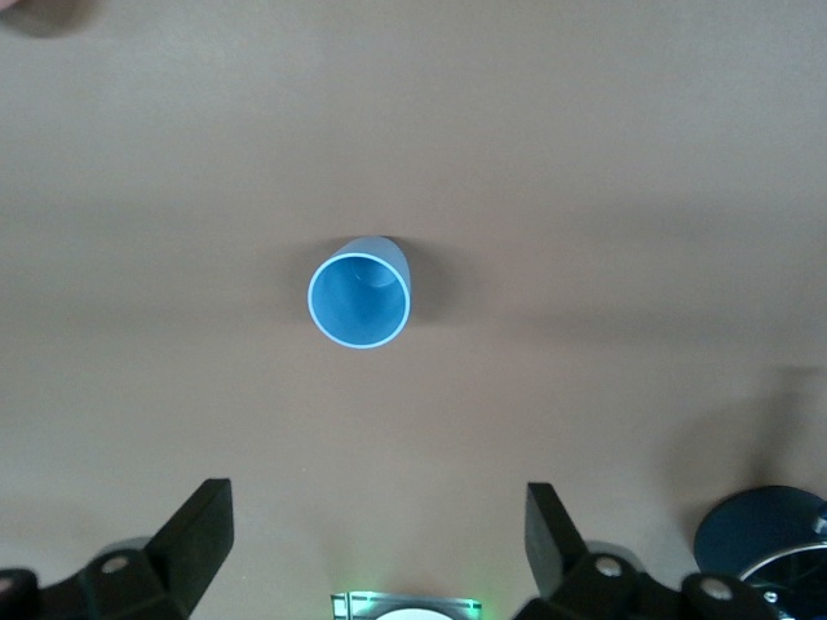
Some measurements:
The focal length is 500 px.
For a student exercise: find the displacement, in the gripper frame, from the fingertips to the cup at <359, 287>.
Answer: 0.041 meters left, then 0.046 meters up, then 0.326 meters forward.
